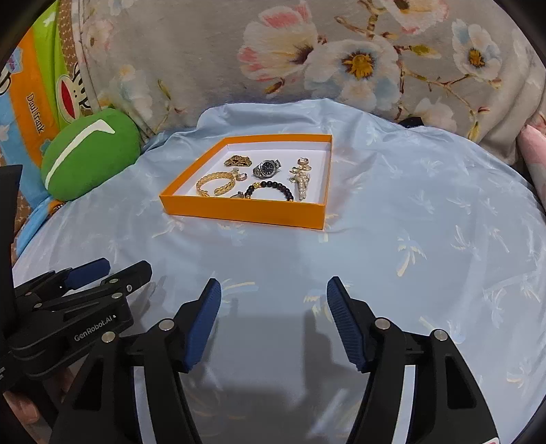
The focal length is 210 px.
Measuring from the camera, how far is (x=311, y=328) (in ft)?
0.441

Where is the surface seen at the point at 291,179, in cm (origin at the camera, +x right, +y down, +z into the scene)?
(2.6, -6.0, 29.3)

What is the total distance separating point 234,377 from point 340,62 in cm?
51.8

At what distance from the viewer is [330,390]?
0.097m

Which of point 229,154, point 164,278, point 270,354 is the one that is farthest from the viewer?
point 229,154

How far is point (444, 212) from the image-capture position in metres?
0.213

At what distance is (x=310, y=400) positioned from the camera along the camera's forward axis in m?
0.093

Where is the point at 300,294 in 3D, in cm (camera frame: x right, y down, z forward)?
(2.1, 5.6, 15.8)

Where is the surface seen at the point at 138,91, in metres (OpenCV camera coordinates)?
(-0.376, -0.370, 0.424)

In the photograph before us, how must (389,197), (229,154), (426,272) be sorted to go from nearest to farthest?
(426,272), (389,197), (229,154)

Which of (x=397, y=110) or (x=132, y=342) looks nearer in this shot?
(x=132, y=342)

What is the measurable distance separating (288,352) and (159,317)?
109 millimetres

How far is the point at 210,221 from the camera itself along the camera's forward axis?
0.239m

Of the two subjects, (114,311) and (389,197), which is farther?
(389,197)

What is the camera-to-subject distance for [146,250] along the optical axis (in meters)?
0.213

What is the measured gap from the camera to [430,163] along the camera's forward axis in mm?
289

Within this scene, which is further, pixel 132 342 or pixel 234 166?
pixel 234 166

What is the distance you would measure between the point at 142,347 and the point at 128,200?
0.344 meters

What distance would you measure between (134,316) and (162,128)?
1.831ft

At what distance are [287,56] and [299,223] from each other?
37.8cm

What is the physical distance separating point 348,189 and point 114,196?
42.4cm

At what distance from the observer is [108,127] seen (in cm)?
43.2

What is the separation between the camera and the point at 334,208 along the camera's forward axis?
0.760 feet
